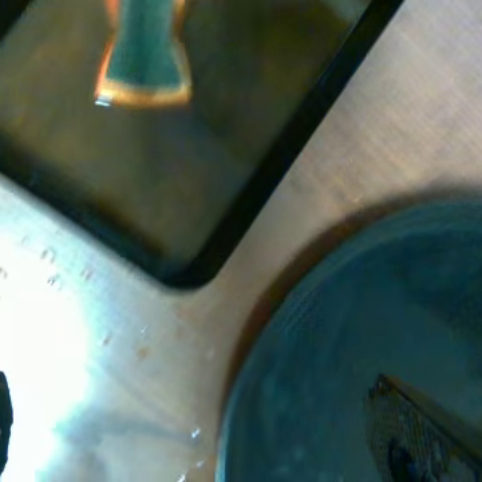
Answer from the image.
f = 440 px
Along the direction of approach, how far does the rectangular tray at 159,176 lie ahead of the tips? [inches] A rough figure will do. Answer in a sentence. The forward distance from the fingertips along the tool axis to the rectangular tray at 159,176 is 8 in.
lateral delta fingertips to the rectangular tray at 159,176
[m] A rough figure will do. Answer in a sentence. Taken left-right from the claw, the rectangular tray at 159,176 is located 0.02 m left.
